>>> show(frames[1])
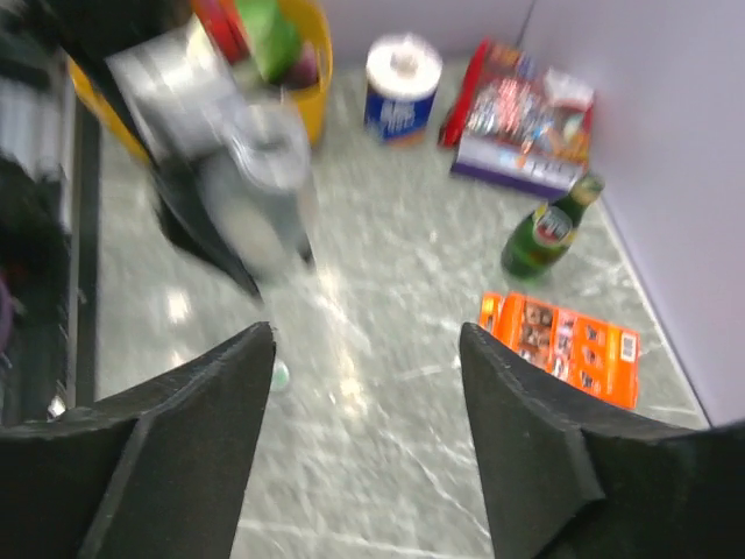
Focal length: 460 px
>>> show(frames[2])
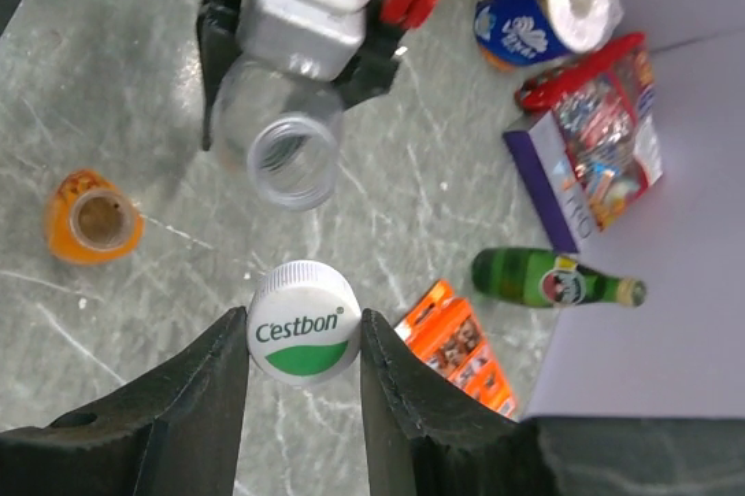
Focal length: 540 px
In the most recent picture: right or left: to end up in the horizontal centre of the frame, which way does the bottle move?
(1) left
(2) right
(1) left
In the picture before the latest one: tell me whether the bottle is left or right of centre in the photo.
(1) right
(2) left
(1) right
